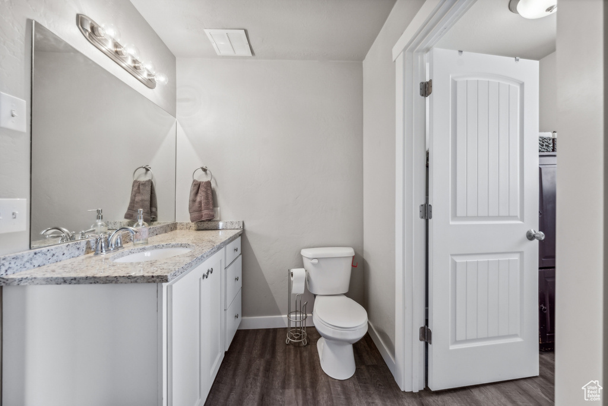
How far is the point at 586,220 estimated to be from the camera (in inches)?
22.1

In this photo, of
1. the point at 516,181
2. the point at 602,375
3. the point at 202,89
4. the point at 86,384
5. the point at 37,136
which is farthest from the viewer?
the point at 202,89

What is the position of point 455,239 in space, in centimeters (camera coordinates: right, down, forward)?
(86, 21, 141)

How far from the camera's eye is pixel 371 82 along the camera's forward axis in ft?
6.53

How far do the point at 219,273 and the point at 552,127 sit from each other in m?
2.74

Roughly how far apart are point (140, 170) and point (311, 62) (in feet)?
5.41

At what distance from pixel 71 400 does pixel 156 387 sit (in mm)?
289

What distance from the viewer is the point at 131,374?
883 millimetres

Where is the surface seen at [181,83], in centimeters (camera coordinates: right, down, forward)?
(-106, -104, 217)

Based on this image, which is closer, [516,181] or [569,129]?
[569,129]

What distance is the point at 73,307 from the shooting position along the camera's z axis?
2.86 feet

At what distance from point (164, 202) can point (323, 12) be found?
181 cm

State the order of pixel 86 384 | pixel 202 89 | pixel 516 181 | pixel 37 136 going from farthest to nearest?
pixel 202 89 → pixel 516 181 → pixel 37 136 → pixel 86 384

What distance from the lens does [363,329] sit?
151 centimetres

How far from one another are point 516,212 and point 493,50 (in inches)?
46.0

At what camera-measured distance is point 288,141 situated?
7.20 feet

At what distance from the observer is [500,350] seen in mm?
1457

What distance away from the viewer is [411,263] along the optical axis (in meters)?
1.42

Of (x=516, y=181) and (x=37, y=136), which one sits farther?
(x=516, y=181)

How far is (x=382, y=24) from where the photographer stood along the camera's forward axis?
5.81 feet

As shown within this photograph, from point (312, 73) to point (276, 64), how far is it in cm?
33

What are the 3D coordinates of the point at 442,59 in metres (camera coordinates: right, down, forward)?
(0.76, -0.79, 1.38)

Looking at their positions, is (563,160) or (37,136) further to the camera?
(37,136)
